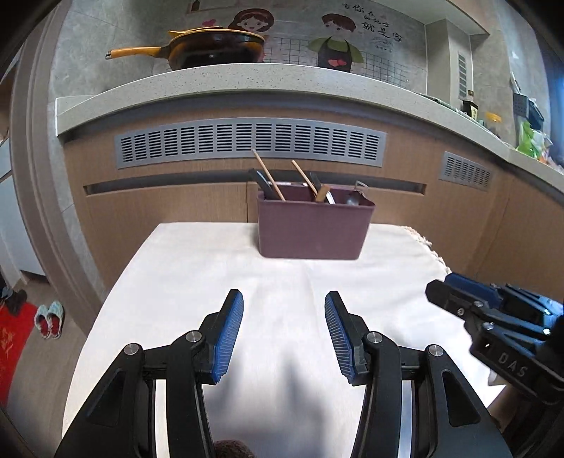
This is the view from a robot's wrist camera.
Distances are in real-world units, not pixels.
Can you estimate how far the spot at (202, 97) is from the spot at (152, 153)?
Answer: About 6.1 inches.
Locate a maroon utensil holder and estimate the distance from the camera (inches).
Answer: (312, 229), 13.2 inches
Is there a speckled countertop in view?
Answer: Yes.
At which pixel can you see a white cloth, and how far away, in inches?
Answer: (197, 268), 12.9 inches
